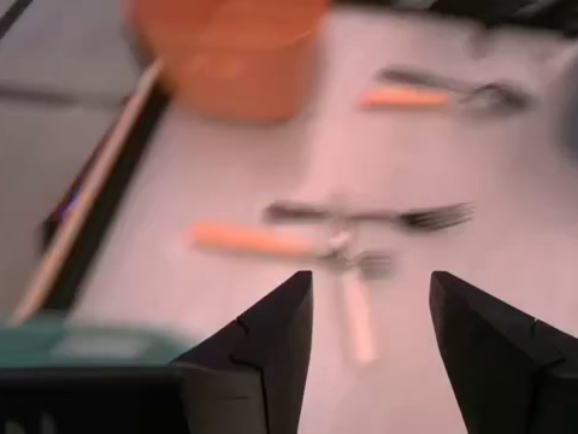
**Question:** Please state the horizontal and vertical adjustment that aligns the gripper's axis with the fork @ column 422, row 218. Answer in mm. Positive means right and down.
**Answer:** 82, 86

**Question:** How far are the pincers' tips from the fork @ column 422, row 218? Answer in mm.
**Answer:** 323

